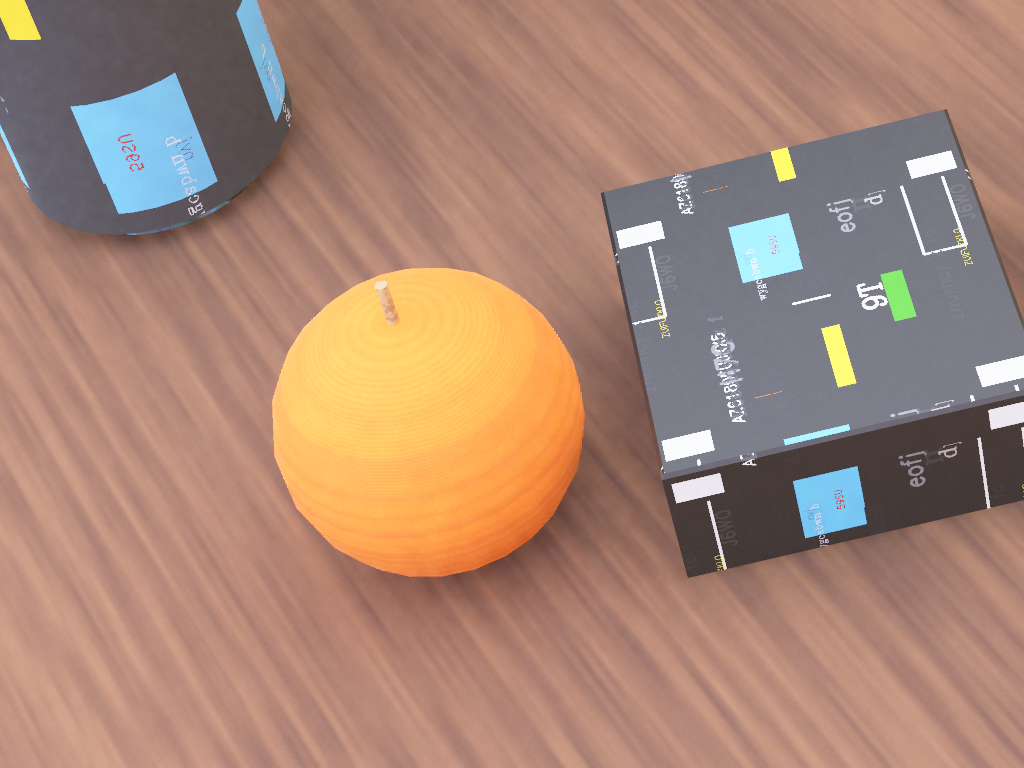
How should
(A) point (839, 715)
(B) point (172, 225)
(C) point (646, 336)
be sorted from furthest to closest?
(B) point (172, 225) → (C) point (646, 336) → (A) point (839, 715)

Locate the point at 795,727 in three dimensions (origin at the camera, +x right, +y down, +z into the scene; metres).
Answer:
(0.054, 0.066, 0.529)

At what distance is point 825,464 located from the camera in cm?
54.0

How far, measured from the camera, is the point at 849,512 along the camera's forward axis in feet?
1.807

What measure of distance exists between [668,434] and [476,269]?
0.107 meters

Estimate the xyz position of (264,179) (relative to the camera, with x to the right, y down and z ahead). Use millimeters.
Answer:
(-61, -50, 676)

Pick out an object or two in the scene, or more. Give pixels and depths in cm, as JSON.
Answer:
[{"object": "box", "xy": [822, 342], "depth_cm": 55.3}]

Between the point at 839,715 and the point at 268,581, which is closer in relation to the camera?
the point at 839,715

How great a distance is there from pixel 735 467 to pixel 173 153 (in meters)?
0.180

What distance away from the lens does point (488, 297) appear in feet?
1.807

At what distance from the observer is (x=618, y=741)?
0.535 m

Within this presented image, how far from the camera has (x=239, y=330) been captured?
2.100 feet

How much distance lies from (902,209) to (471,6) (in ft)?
0.562

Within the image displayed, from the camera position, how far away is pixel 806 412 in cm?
54.1

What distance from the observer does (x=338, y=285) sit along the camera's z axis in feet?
2.111

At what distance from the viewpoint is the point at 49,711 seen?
572mm

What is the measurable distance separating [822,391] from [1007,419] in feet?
0.119

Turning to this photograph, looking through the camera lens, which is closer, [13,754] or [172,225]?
[13,754]
